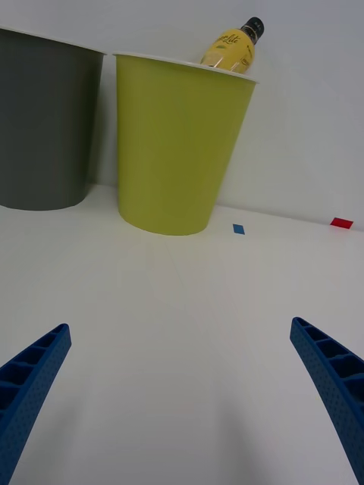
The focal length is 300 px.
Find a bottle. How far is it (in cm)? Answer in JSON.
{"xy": [234, 49], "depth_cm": 42.3}
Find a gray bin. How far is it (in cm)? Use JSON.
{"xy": [48, 103], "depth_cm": 38.1}
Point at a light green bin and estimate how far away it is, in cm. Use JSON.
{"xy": [176, 140], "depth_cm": 38.2}
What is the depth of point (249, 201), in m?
0.613
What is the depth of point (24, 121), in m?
0.381
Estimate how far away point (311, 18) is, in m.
0.458
